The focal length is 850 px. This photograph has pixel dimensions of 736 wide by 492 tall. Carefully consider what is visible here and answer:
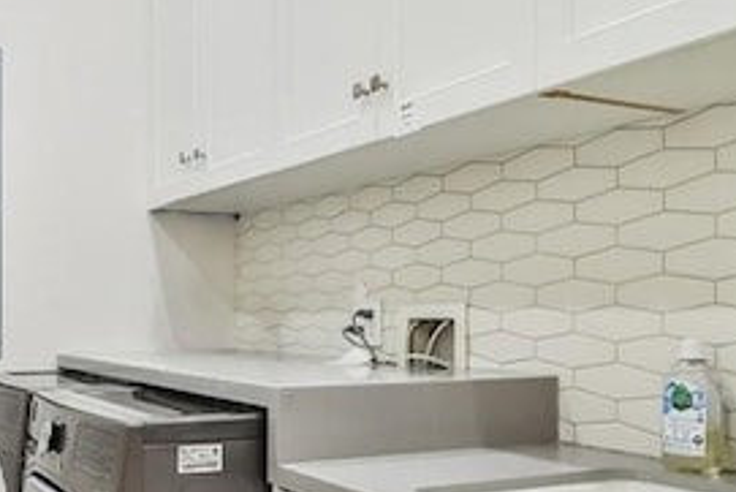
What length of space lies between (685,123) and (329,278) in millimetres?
1139

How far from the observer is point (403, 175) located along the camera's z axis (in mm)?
2159

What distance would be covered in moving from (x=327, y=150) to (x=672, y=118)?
68 cm

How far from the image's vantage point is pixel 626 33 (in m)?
1.22

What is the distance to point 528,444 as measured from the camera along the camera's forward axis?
1.62 m

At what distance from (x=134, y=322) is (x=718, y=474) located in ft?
6.06

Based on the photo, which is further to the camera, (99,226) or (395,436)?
(99,226)

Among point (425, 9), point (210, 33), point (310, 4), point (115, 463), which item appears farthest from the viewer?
point (210, 33)

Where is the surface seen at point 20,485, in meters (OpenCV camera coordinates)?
(-0.73, 0.50, 1.69)

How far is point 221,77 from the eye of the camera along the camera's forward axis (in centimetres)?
228

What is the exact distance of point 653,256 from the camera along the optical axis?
60.7 inches

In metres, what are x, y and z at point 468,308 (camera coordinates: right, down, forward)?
(0.22, 0.14, 1.93)

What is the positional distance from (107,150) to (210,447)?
157 centimetres

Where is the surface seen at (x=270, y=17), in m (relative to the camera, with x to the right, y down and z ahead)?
(-0.24, -0.53, 2.08)

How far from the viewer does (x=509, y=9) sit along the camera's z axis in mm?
1410

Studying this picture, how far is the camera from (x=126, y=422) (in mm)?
1279

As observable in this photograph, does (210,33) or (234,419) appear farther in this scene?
(210,33)

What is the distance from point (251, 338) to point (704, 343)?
1.64m

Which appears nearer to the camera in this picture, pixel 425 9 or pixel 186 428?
pixel 186 428

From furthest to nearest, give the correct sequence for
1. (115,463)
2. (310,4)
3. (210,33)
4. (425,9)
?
(210,33)
(310,4)
(425,9)
(115,463)

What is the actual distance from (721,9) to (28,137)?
202cm

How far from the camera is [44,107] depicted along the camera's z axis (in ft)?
8.41

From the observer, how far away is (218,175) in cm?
229
